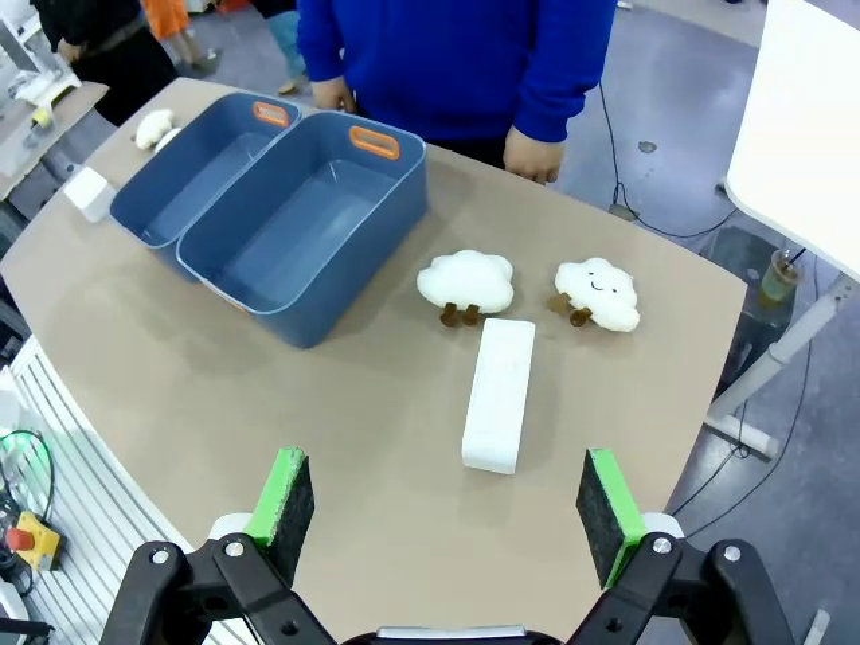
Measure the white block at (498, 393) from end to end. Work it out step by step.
Actual size: about 13.7 cm
Endpoints: (486, 469), (510, 319)
Size in the image = sqrt((510 - 486)^2 + (469 - 319)^2) = 152 px
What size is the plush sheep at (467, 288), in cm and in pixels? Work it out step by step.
Actual size: about 10.0 cm
Endpoints: (418, 288), (512, 288)
Size in the image = 512 - 418 = 94 px
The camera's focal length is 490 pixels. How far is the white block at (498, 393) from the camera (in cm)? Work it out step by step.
Distance from the camera = focal length * actual size / size in the image = 490 * 13.7 / 152 = 44.2 cm
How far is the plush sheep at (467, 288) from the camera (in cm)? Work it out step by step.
Distance from the camera = focal length * actual size / size in the image = 490 * 10.0 / 94 = 52.1 cm
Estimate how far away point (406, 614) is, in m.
0.394
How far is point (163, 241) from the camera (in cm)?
64.7
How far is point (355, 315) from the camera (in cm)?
54.9
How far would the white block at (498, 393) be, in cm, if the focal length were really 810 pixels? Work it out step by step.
Distance from the camera = focal length * actual size / size in the image = 810 * 13.7 / 152 = 73.0 cm
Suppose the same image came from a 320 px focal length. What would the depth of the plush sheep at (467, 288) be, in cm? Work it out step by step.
Distance from the camera = focal length * actual size / size in the image = 320 * 10.0 / 94 = 34.0 cm
